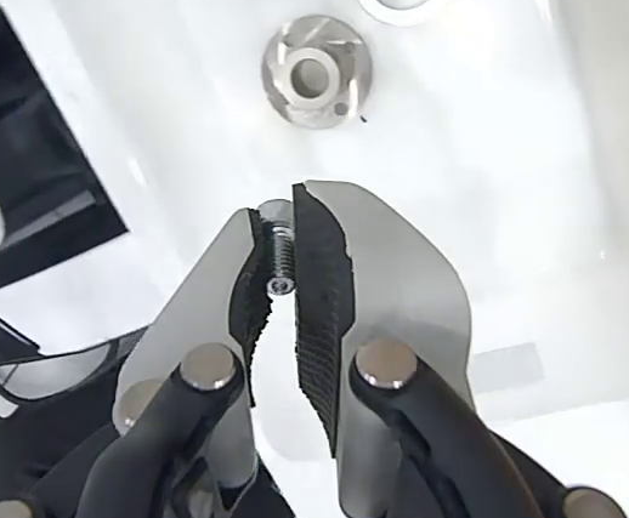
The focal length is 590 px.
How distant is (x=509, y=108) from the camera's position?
0.283 m

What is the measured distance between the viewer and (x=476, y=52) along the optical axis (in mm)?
274

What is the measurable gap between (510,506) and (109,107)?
0.670 feet

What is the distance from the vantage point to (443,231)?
1.049 ft

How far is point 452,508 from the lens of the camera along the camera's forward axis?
0.239 feet

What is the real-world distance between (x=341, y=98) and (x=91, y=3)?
11.7cm

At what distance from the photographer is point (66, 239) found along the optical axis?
81.8cm

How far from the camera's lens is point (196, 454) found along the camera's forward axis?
0.268ft

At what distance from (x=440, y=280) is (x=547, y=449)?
320mm

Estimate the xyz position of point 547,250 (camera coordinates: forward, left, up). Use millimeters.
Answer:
(314, -124, 5)

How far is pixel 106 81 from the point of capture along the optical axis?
0.223 metres

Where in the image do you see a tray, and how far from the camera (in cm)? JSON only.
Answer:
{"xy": [553, 188], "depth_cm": 29.7}

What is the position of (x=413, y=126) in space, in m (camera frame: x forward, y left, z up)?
(0.296, -0.048, 0.069)

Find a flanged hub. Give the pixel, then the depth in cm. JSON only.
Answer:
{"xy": [312, 73], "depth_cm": 27.5}

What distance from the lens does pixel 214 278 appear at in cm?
10.9

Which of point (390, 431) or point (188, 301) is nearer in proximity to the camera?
point (390, 431)

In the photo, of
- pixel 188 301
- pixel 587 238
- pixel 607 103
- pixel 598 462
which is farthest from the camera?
pixel 598 462

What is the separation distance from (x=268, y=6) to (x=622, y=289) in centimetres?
24.1

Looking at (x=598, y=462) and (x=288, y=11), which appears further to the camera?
(x=598, y=462)

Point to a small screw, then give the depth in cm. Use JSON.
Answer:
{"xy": [278, 257], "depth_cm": 12.7}
